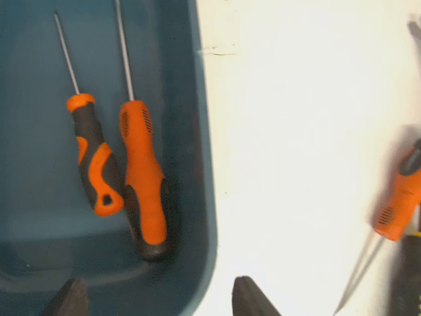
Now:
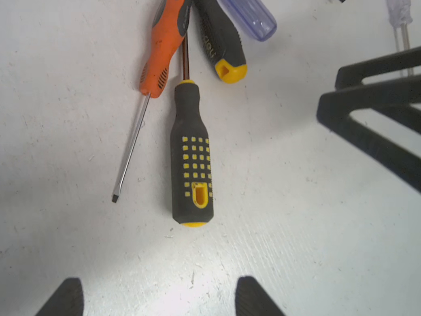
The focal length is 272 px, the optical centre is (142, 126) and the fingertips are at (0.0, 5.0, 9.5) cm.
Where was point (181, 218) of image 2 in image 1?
out of view
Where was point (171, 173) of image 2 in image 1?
out of view
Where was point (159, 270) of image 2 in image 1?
out of view
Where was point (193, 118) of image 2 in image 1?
out of view
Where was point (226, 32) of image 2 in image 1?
out of view
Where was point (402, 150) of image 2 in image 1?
out of view
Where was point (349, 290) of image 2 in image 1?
out of view
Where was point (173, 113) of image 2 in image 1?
[401, 259]
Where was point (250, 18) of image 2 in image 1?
out of view
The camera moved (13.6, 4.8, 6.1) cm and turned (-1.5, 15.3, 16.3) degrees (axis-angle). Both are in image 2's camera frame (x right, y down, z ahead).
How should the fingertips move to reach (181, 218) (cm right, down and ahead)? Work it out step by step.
Same point in image 1: out of view, so can't triangulate
Estimated depth: about 17.5 cm
Right of the camera: about 2.5 cm
Down from the camera: about 5.5 cm
Offset = (right, down, depth) - fingertips = (2.5, 5.5, 17.5) - (0.0, 5.0, 9.5) = (2.5, 0.5, 8.0) cm
Between the fingers? no
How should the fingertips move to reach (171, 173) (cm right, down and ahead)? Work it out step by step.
Same point in image 1: out of view, so can't triangulate
Estimated depth: about 18.6 cm
Right of the camera: about 2.0 cm
Down from the camera: about 3.0 cm
Offset = (right, down, depth) - fingertips = (2.0, 3.0, 18.6) - (0.0, 5.0, 9.5) = (2.0, -2.0, 9.1) cm
Between the fingers? no
